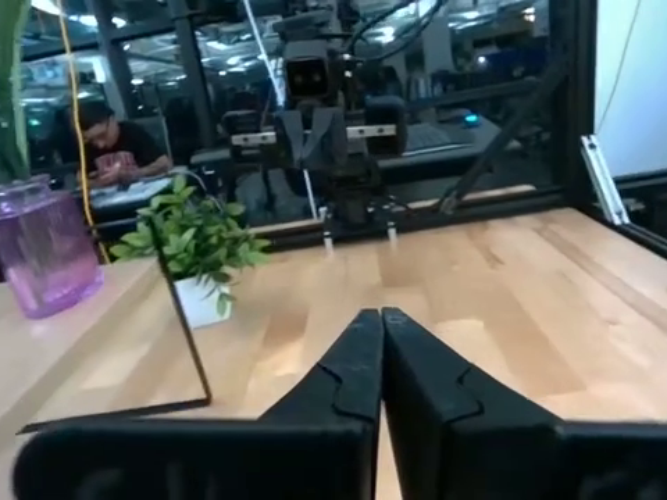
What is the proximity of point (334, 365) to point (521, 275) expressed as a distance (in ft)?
1.722

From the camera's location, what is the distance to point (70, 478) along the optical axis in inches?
1.44

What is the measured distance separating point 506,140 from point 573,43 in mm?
162

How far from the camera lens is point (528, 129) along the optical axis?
2.492 ft

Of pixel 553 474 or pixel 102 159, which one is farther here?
pixel 102 159

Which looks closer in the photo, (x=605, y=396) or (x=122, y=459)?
(x=122, y=459)

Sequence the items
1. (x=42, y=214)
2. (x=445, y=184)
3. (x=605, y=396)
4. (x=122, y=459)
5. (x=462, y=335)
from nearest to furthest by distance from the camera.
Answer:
(x=122, y=459)
(x=42, y=214)
(x=605, y=396)
(x=462, y=335)
(x=445, y=184)

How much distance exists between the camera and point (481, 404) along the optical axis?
6.2cm

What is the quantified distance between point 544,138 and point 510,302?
0.411 meters

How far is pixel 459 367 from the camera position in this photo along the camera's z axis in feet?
0.243

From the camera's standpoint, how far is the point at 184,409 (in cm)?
40.9

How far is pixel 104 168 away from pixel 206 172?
1739mm

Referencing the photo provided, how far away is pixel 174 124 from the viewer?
311.9cm

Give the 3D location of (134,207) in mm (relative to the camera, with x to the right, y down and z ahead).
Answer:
(-865, -183, 1942)

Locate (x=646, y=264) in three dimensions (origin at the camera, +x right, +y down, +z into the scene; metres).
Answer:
(0.364, 0.017, 0.521)

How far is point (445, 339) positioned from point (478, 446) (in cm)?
41.3

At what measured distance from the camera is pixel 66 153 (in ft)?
11.279

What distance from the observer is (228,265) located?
543 millimetres

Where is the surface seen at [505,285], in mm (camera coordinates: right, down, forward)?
(202, 42, 531)

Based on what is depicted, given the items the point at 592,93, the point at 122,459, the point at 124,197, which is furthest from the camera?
the point at 124,197

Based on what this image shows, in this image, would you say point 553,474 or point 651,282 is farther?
point 651,282

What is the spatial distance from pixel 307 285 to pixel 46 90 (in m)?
3.717

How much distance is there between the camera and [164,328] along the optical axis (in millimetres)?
578
